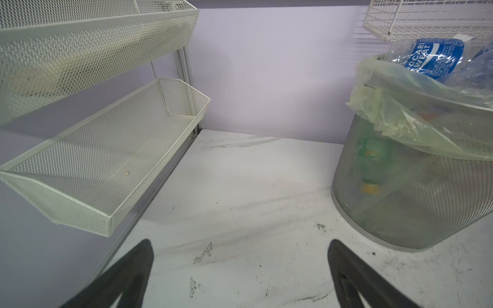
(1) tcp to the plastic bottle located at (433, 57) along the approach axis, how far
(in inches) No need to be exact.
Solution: Around 7 inches.
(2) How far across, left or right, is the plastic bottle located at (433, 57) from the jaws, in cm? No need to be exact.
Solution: Right 25 centimetres.
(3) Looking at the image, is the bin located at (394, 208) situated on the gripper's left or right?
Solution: Right.
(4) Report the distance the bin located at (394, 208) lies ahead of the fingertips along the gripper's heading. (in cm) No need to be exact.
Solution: Around 16 centimetres.
